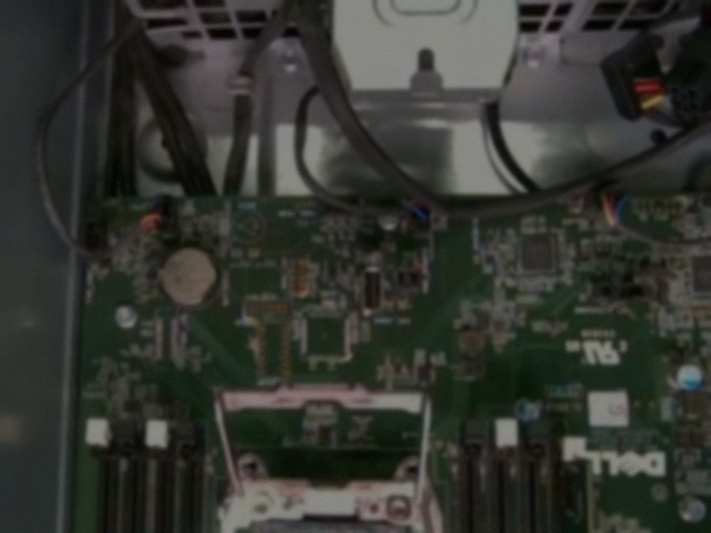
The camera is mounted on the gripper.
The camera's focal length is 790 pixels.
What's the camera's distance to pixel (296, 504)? about 26.2 cm
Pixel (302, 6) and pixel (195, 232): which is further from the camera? pixel (195, 232)
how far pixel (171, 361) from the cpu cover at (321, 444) about 6.1 cm
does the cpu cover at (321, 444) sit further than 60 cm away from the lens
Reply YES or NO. NO
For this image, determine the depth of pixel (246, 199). about 28.4 cm
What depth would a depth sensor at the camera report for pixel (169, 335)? about 27.7 cm
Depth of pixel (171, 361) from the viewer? about 27.6 cm
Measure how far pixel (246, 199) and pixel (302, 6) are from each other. about 8.3 cm
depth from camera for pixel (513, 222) about 28.2 cm
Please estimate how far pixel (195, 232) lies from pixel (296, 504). about 10.2 cm
